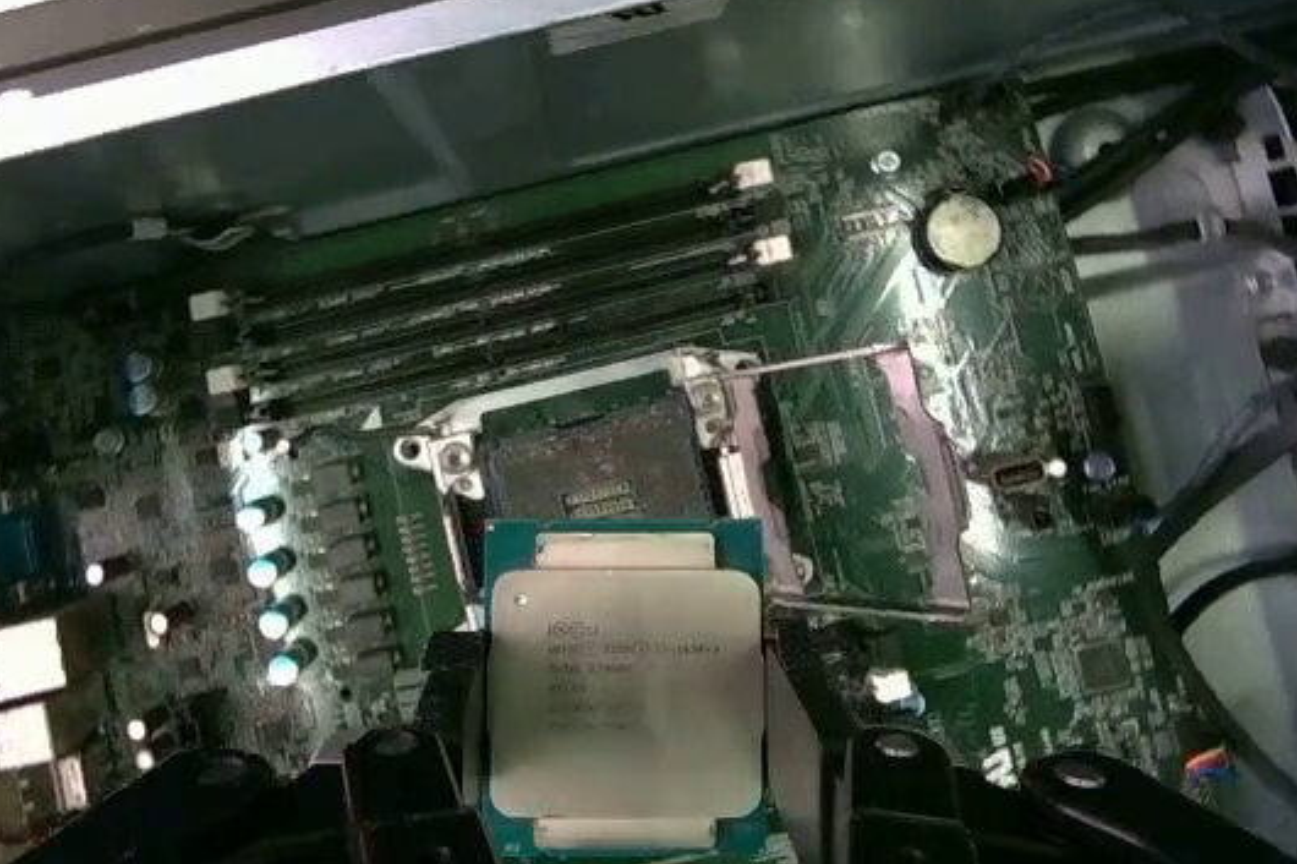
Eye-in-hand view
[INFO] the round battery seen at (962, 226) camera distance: 26.2 cm.
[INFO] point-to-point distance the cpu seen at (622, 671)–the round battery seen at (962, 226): 16.6 cm.
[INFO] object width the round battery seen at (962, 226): 2.4 cm.
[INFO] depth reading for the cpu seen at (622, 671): 15.3 cm.
